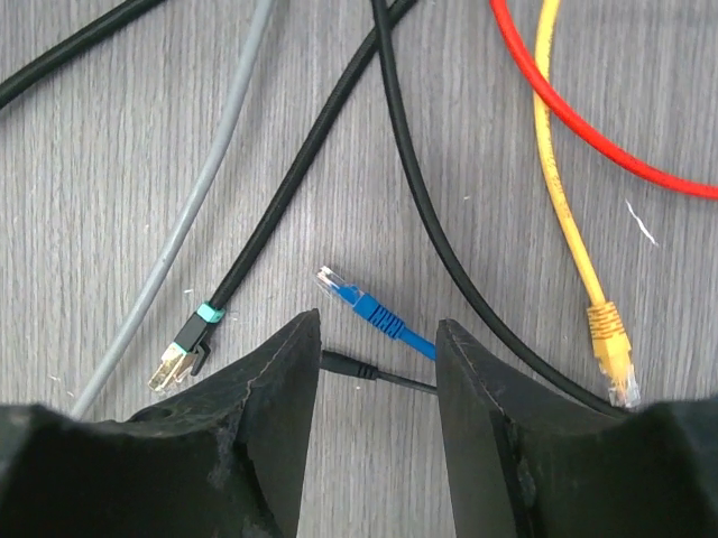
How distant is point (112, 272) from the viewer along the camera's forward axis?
0.215 m

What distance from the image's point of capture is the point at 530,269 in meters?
0.214

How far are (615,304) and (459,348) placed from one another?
14.0cm

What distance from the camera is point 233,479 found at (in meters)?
0.067

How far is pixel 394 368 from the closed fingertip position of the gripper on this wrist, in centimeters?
7.4

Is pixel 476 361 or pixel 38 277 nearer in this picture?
pixel 476 361

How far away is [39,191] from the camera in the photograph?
0.699ft

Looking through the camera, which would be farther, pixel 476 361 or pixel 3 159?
pixel 3 159

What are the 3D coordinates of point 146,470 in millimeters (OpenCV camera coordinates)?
(-21, 20, 49)

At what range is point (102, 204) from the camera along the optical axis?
0.699ft

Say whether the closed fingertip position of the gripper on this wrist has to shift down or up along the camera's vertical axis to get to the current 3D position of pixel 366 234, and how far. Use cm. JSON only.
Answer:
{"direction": "up", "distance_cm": 3.2}

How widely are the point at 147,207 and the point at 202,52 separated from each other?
7.0 cm

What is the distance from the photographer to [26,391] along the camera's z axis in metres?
0.219

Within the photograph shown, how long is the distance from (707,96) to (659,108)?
0.90 inches

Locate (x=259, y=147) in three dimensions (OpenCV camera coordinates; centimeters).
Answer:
(-4.2, -5.2, 21.1)

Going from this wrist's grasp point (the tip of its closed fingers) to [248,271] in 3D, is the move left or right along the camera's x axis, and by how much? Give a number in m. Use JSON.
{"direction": "left", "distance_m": 0.052}

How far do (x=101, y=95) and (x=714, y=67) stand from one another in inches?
10.55

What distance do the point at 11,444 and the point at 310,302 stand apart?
0.182 m

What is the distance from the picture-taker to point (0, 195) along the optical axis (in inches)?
8.39

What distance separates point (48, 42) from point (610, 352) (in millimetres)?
271

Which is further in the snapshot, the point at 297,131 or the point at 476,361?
the point at 297,131

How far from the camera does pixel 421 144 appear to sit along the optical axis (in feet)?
0.693

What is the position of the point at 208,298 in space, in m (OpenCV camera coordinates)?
(-0.066, 0.013, 0.216)

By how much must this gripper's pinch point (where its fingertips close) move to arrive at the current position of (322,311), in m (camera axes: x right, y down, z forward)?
(-0.020, 0.001, 0.067)

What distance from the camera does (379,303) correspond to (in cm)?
21.5
